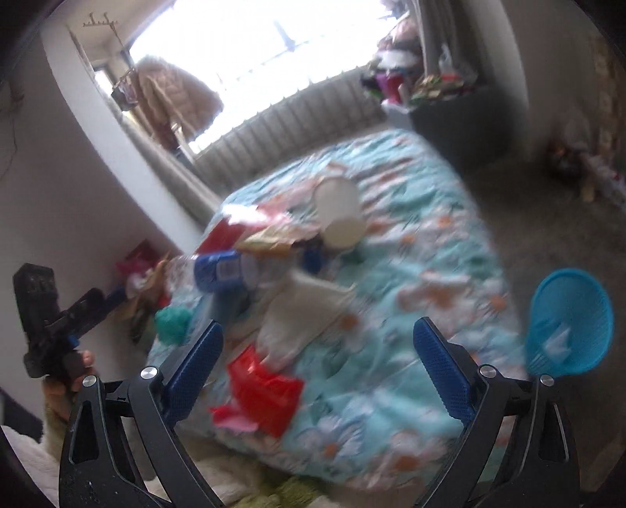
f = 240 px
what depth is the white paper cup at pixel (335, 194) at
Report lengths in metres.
Approximately 0.315 metres
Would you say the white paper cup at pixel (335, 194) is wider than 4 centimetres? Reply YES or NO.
YES
